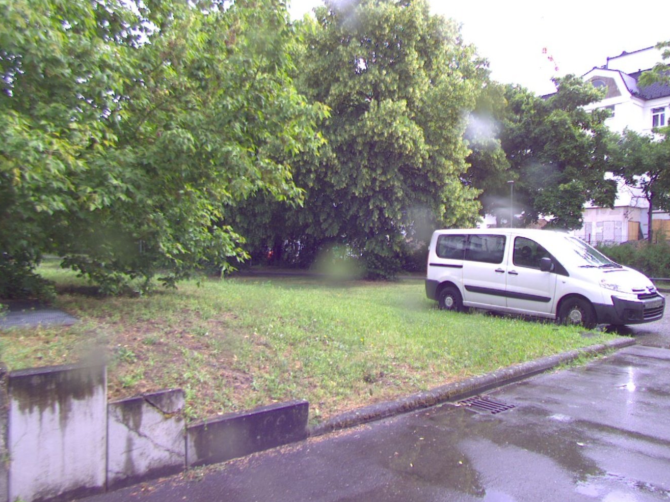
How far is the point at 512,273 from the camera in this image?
10044 mm

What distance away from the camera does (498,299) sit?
10321mm

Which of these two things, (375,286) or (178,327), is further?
(375,286)

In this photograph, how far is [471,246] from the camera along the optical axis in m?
12.7

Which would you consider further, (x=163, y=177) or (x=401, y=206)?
(x=401, y=206)

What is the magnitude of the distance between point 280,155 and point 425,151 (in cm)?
520

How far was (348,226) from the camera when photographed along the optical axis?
20245 millimetres

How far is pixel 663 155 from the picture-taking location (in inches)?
833

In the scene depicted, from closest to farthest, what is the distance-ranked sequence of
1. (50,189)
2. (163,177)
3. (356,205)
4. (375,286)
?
(50,189) → (163,177) → (375,286) → (356,205)

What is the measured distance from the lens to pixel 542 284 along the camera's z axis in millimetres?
9481

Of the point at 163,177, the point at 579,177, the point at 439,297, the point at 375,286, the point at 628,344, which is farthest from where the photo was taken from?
the point at 579,177

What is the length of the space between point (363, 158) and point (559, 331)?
11.2m

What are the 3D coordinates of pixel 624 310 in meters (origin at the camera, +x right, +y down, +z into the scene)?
(4.89, 0.96, 8.37)

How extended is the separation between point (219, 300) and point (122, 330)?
8.99 feet

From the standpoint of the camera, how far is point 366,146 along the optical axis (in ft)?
58.7

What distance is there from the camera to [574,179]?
23585 millimetres

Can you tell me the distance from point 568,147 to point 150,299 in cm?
2255

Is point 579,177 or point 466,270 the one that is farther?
point 579,177

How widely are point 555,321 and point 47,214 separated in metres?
7.76

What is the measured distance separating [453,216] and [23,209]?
50.7ft

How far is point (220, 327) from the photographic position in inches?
223

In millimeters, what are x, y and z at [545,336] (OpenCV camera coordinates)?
(3134, 1223, 7407)

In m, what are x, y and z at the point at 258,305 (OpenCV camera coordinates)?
(-1.16, 0.79, 7.71)
